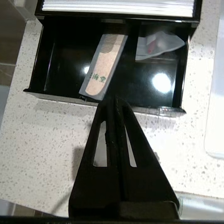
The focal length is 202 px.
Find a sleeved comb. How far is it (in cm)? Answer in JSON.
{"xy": [103, 67], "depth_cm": 30.4}
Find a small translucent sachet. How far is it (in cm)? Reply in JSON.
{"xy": [157, 43], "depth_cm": 28.1}
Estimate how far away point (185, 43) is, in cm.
25.8
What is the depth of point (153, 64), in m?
0.302
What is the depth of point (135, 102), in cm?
29.9
